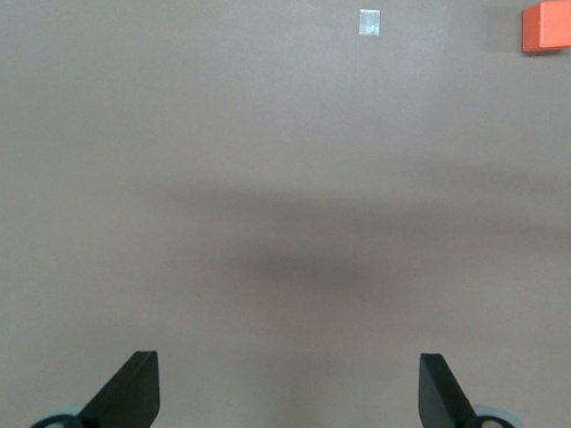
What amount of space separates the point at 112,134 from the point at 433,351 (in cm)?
53.7

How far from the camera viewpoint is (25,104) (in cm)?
60.6

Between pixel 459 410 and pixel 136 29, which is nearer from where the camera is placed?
pixel 459 410

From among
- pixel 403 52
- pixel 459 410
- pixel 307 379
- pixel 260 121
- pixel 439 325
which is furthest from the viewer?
pixel 307 379

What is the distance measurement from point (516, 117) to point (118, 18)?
1.706ft

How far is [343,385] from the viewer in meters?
0.658

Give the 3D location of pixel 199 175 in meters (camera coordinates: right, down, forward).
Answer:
(-0.114, -0.052, 0.603)

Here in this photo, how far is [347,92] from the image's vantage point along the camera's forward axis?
554 millimetres

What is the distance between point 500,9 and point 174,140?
1.451 ft

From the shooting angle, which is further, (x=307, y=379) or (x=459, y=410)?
(x=307, y=379)

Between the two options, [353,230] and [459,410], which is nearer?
[459,410]

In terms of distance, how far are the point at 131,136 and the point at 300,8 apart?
0.907ft

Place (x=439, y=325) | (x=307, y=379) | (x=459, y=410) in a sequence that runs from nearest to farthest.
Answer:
(x=459, y=410) → (x=439, y=325) → (x=307, y=379)

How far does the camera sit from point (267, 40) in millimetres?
549

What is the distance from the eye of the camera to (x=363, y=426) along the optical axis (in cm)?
67.2

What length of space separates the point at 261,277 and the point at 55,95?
36.6cm

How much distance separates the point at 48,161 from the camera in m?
0.623

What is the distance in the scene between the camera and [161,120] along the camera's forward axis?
59.1cm

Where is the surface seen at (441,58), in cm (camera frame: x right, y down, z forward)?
(19.4, -19.3, 53.0)

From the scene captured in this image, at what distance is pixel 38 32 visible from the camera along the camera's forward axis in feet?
1.904

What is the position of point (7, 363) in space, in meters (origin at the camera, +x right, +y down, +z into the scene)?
(-0.420, 0.226, 0.710)

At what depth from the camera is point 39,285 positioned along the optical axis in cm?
67.1

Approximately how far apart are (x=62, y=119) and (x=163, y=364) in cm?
37.6
